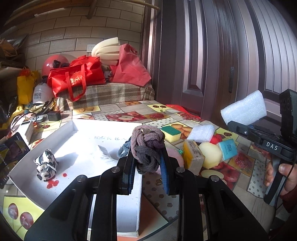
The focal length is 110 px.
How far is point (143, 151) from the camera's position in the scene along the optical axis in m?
0.092

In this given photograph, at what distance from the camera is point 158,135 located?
10.0 centimetres

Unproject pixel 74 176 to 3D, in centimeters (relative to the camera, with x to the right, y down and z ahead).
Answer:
(-14.2, 10.8, 17.2)

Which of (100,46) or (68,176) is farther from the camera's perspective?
(100,46)

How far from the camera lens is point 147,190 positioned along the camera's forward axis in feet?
0.577

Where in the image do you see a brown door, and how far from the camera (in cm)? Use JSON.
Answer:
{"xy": [213, 55], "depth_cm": 59.0}

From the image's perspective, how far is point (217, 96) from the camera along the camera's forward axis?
1.783 feet

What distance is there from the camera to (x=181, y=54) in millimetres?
850

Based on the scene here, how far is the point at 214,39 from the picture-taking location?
0.533m

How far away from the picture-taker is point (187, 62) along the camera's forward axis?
82.0 centimetres

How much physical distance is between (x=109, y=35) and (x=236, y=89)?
3.817ft

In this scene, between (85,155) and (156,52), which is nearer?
(85,155)

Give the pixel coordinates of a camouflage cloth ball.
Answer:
(46,166)

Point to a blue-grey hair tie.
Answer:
[123, 149]

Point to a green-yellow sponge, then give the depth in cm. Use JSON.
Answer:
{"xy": [171, 133], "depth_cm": 33.7}

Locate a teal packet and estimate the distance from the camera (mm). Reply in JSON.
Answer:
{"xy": [228, 149], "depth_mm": 235}

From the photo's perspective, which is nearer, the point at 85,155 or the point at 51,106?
the point at 85,155

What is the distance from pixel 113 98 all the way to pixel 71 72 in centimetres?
36.3

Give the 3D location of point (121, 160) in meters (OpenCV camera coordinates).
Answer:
(-0.021, 0.033, 0.091)

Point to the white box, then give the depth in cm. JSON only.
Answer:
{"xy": [128, 204], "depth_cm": 14.2}

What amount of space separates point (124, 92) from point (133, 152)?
0.754m

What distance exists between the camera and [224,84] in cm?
49.1

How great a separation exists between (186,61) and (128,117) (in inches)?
28.10
